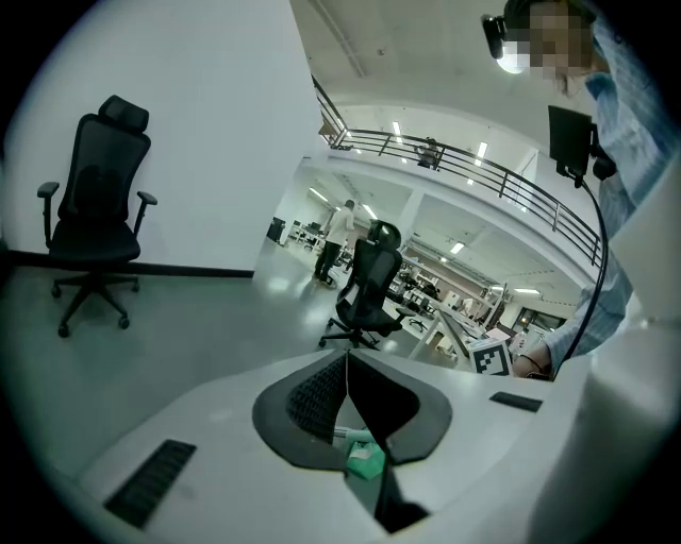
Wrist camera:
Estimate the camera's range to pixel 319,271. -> About 339.9cm
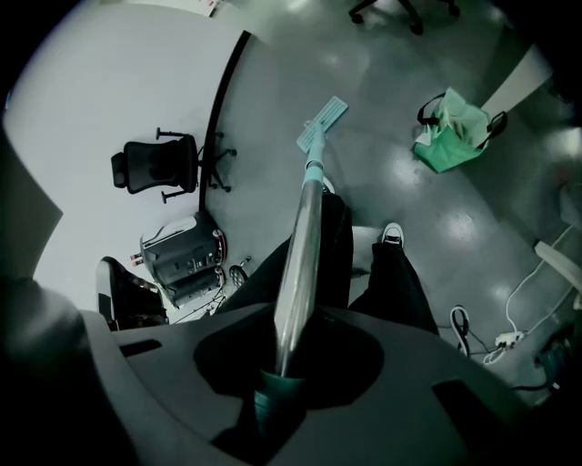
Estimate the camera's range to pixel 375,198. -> About 62.5cm
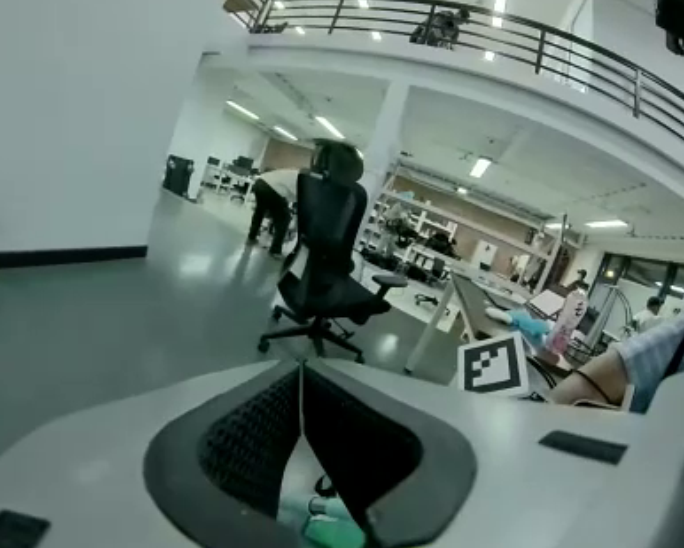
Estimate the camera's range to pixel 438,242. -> About 294.7cm
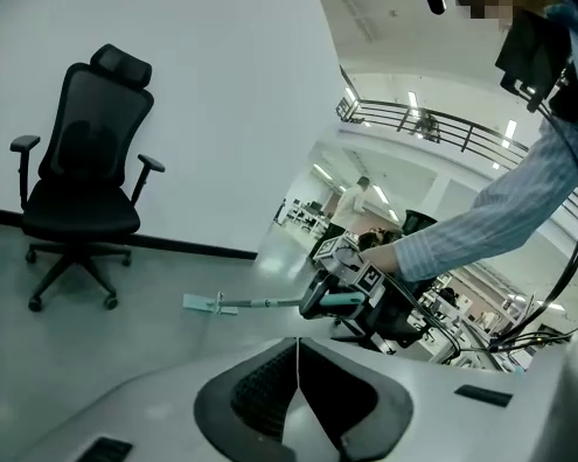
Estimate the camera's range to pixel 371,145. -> About 318.4cm
